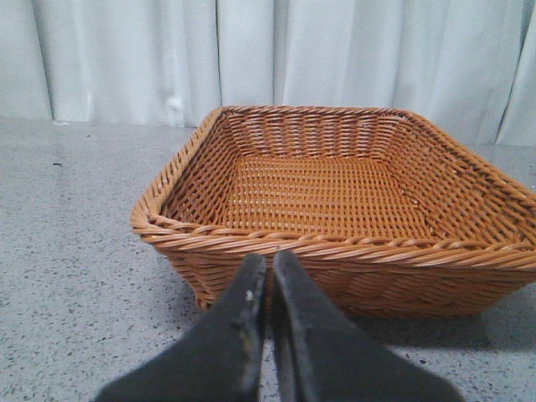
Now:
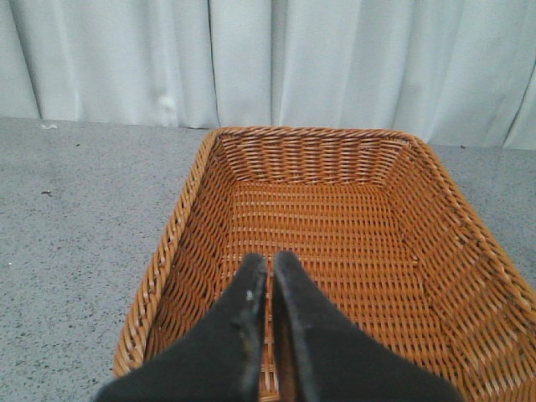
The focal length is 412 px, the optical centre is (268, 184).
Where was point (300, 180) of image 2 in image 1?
[302, 155]
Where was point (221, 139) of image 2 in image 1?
[226, 115]
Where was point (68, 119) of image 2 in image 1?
[79, 120]
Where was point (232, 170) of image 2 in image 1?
[236, 145]
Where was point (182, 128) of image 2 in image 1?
[188, 127]
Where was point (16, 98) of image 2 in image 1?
[31, 100]
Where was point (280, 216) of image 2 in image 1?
[284, 176]
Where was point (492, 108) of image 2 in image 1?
[481, 103]
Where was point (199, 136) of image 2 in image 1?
hidden
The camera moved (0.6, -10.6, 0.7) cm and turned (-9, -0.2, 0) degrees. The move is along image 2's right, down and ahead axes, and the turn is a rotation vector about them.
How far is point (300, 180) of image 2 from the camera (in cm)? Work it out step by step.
In image 1: (302, 155)
Lens distortion: small
Without the rotation = (302, 155) rotated by (9, 0.2, 0) degrees = (304, 89)
Disparity in y = 89 - 180 = -91 px
Pixels from centre = 89 - 184 = -95 px
Depth = (focal length × move down - pixels from centre × move ahead) / disparity = (412 × (-10.6) - (-95) × 0.7) / (-91) = (-4367.2 - (-66.5)) / (-91) = -4300.7 / (-91) = 47.3 cm
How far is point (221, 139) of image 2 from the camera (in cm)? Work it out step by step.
In image 1: (226, 115)
Lens distortion: small
Without the rotation = (226, 115) rotated by (9, 0.2, 0) degrees = (226, 46)
Disparity in y = 46 - 139 = -93 px
Pixels from centre = 46 - 184 = -138 px
Depth = (focal length × move down - pixels from centre × move ahead) / disparity = (412 × (-10.6) - (-138) × 0.7) / (-93) = (-4367.2 - (-96.6)) / (-93) = -4270.6 / (-93) = 45.9 cm
